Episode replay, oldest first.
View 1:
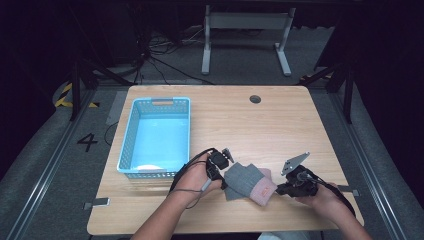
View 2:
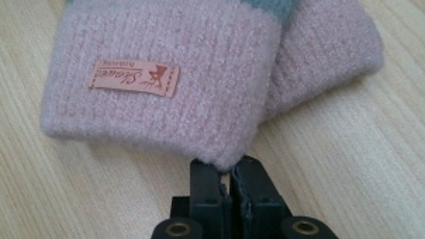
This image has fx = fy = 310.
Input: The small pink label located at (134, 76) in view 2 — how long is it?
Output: 31 mm.
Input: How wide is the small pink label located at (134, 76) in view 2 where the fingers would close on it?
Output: 11 mm.
